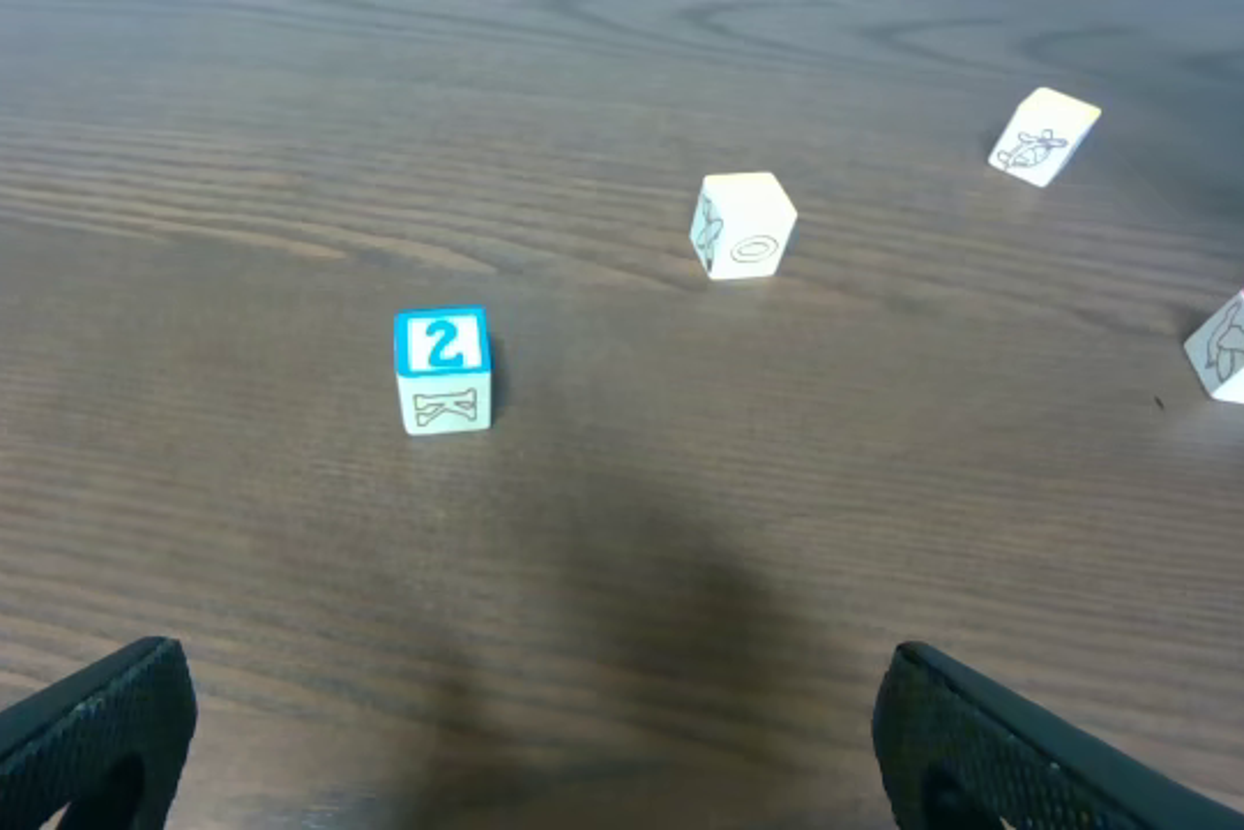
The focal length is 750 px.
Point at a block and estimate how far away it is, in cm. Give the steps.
Position in the image: (443, 353)
Edges: (439, 311), (450, 432)
Apparent span = √((450 - 439)² + (432 - 311)²) = 121 px
True span ≈ 4.1 cm
Depth = focal length · true span / apparent span = 750 · 4.1 / 121 = 25.4 cm
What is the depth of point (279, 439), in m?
0.253
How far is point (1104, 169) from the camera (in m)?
0.371
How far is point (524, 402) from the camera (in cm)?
26.7
